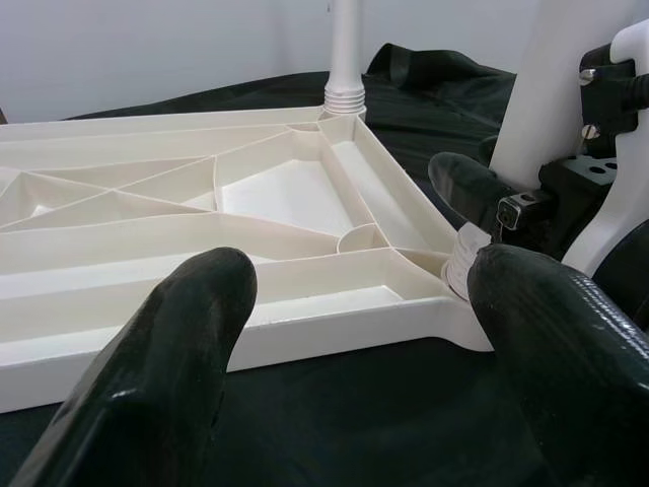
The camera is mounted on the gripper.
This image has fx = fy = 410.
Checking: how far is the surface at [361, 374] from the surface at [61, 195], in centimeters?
25.5 centimeters
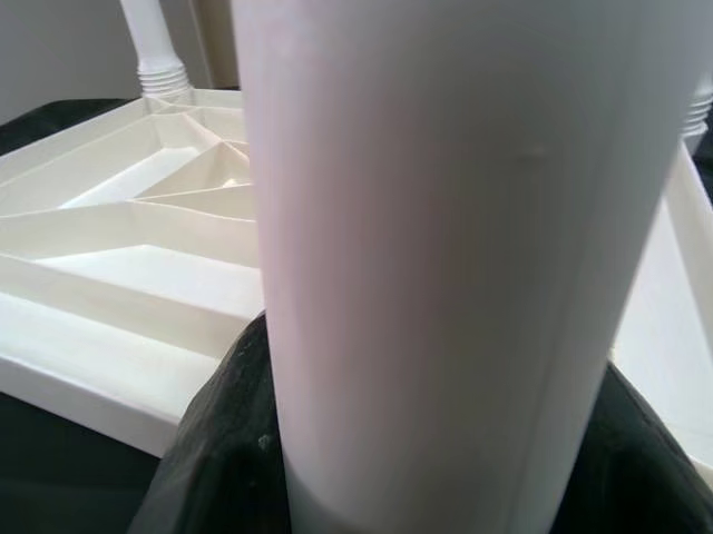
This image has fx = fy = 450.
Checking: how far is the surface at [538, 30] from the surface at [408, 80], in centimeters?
1.3 centimeters
